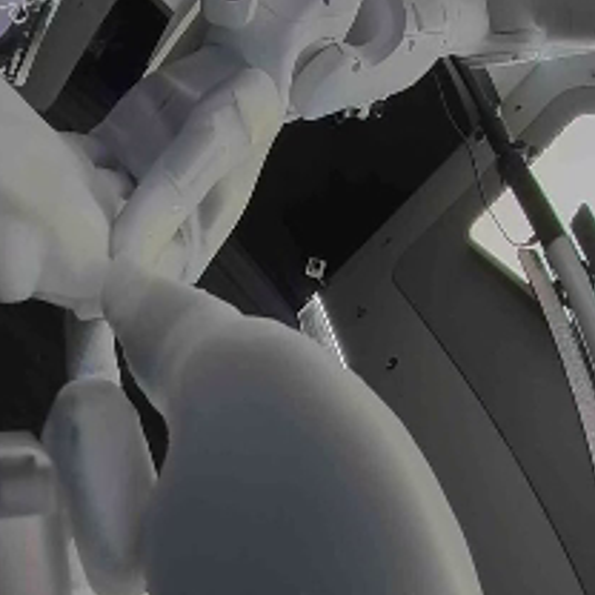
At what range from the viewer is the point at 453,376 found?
204.6cm

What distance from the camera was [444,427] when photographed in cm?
192.7

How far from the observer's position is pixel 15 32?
0.299 m

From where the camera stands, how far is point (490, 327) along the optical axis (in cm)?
202.3

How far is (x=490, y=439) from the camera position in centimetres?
173.0

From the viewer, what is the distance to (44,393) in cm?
59.4

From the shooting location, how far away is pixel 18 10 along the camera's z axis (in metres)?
0.283

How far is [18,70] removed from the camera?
1.132 ft

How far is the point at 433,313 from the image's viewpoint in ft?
7.720
